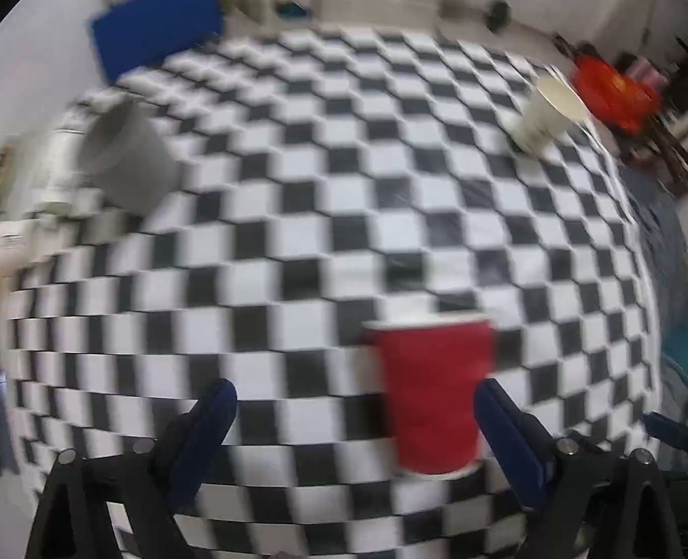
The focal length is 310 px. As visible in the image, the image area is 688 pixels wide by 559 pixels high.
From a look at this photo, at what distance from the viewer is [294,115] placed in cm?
30.1

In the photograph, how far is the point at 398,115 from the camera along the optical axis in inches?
12.06

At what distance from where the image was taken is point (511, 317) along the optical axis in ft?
0.834

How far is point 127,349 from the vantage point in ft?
0.763

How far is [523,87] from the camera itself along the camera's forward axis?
1.127 ft

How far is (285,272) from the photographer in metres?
0.257

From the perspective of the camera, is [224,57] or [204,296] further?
[224,57]

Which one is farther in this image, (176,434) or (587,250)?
(587,250)

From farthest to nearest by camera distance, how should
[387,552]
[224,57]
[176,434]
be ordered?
[224,57] → [387,552] → [176,434]

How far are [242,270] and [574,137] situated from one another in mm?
473

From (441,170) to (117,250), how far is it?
342 millimetres

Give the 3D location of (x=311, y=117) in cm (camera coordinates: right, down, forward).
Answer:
(-3.6, -17.4, 30.1)

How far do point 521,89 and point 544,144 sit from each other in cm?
13.2

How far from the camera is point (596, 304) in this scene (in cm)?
26.2

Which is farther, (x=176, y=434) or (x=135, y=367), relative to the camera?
(x=135, y=367)

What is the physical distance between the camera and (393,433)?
22.5cm

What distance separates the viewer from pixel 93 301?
241 millimetres

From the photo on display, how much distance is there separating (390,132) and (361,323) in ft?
0.655

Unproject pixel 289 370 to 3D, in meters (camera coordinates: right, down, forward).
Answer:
(-0.043, 0.072, 0.237)

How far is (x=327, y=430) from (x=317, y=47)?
17.82 inches

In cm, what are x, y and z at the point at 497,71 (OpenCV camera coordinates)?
(22.7, -31.7, 34.8)

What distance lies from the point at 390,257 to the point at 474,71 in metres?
0.324

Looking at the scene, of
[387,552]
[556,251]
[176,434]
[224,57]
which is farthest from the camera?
[224,57]
